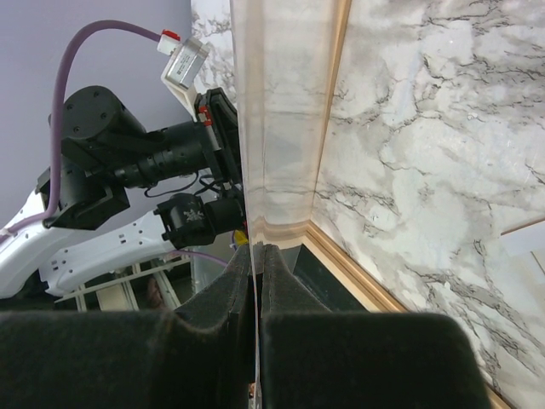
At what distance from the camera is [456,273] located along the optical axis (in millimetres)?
287

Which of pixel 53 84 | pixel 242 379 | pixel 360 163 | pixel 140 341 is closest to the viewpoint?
pixel 140 341

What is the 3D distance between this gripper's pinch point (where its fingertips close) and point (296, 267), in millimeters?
379

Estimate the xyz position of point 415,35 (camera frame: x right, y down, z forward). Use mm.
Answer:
(114, -139, 269)

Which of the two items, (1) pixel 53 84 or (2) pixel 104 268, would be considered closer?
(2) pixel 104 268

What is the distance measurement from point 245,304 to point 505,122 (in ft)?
0.775

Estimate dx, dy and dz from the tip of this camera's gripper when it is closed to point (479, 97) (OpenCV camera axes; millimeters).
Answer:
(154, -98, 90)

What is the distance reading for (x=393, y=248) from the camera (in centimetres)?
34.1

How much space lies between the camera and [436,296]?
0.310 meters

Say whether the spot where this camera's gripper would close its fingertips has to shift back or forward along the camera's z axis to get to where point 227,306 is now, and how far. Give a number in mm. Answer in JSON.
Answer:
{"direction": "back", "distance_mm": 70}

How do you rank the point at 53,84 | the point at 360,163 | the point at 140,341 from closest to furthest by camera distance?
the point at 140,341, the point at 360,163, the point at 53,84

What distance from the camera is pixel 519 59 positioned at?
214 millimetres

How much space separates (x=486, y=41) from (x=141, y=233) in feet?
1.621

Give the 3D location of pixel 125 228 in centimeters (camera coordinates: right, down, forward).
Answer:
(-23.7, 3.6, 52.9)

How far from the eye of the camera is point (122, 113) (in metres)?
0.307

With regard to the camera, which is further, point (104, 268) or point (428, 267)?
point (104, 268)

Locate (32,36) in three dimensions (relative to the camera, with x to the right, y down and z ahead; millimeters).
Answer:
(-416, -292, 568)

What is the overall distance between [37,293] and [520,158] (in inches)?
23.62

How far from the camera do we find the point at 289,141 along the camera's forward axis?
0.396m

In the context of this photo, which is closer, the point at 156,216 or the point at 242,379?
the point at 242,379

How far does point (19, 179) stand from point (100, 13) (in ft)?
1.186

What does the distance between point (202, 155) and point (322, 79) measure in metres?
0.154

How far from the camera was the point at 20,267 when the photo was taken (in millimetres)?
417

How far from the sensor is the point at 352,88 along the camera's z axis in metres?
0.338

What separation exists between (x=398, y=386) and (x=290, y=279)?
7.0cm

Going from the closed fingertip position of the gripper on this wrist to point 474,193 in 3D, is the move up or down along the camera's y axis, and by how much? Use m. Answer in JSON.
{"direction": "up", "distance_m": 0.029}

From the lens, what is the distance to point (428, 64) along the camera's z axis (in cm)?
26.5
